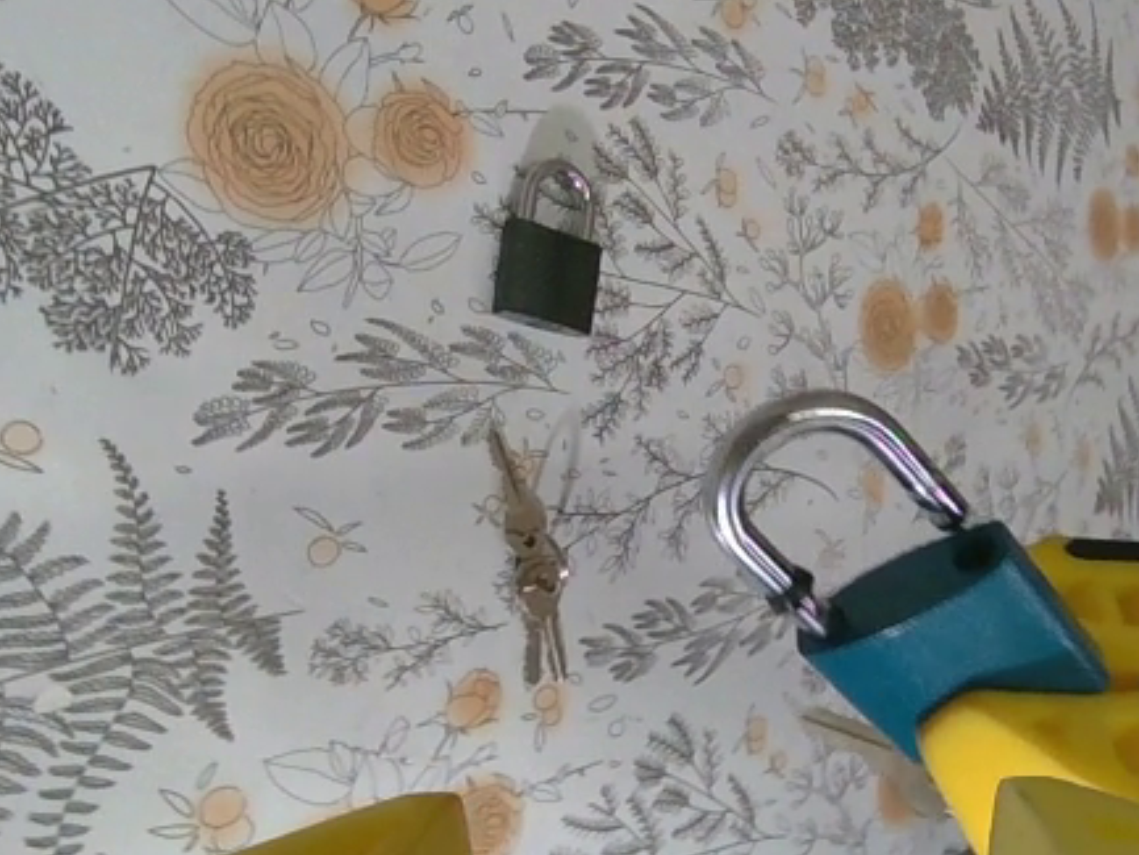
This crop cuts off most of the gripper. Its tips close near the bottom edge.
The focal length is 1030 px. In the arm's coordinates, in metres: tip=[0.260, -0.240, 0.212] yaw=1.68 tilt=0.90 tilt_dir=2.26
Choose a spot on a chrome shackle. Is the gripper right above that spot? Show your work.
Chrome shackle: at (800, 414)
Spot straight below the gripper: (101, 616)
Offset right in the picture ≈ 0.052 m
Offset up in the picture ≈ 0.041 m
Picture right, in the arm's axes = (cos(yaw), sin(yaw)) = (cos(1.68), sin(1.68)) = (-0.109, 0.994)
Picture up, in the arm's axes = (-sin(yaw), cos(yaw)) = (-0.994, -0.109)
Move = offset right · picture right + offset up · picture up = 0.052 · (-0.109, 0.994) + 0.041 · (-0.994, -0.109) = (-0.046, 0.047) m
Target = tip + move = (0.260, -0.240) + (-0.046, 0.047) = (0.214, -0.193) m
Length of the move = √((-0.046)² + 0.047²) = 0.066 m
Lined up (within 0.02 m)? 0.066 ≥ 0.02, so no
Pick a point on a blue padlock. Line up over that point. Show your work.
Blue padlock: at (958, 616)
Spot straight below the gripper: (101, 616)
Offset right in the picture ≈ 0.064 m
Offset up in the picture ≈ 0.010 m
Picture right, in the arm's axes = (cos(yaw), sin(yaw)) = (cos(1.68), sin(1.68)) = (-0.109, 0.994)
Picture up, in the arm's axes = (-sin(yaw), cos(yaw)) = (-0.994, -0.109)
Move = offset right · picture right + offset up · picture up = 0.064 · (-0.109, 0.994) + 0.010 · (-0.994, -0.109) = (-0.017, 0.063) m
Target = tip + move = (0.260, -0.240) + (-0.017, 0.063) = (0.243, -0.177) m
Length of the move = √((-0.017)² + 0.063²) = 0.065 m
Lined up before moving (within 0.02 m)? 0.065 ≥ 0.02, so no
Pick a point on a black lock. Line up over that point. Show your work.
Black lock: at (551, 264)
Spot straight below the gripper: (101, 616)
Offset right in the picture ≈ 0.115 m
Offset up in the picture ≈ 0.090 m
Picture right, in the arm's axes = (cos(yaw), sin(yaw)) = (cos(1.68), sin(1.68)) = (-0.109, 0.994)
Picture up, in the arm's axes = (-sin(yaw), cos(yaw)) = (-0.994, -0.109)
Move = offset right · picture right + offset up · picture up = 0.115 · (-0.109, 0.994) + 0.090 · (-0.994, -0.109) = (-0.102, 0.105) m
Target = tip + move = (0.260, -0.240) + (-0.102, 0.105) = (0.158, -0.135) m
Length of the move = √((-0.102)² + 0.105²) = 0.146 m
Lined up before moving (within 0.02 m)? 0.146 ≥ 0.02, so no
